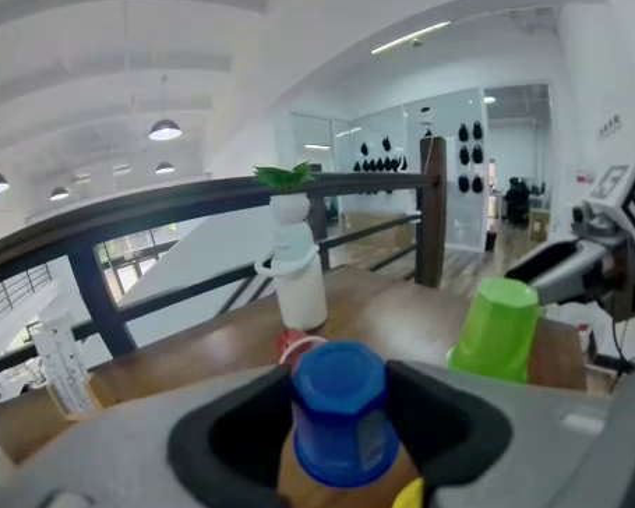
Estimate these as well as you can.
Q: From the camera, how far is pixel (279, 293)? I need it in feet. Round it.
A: Around 1 foot.
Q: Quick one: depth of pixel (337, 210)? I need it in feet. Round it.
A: Around 13 feet.
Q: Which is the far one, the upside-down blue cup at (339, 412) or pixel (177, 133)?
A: Pixel (177, 133).
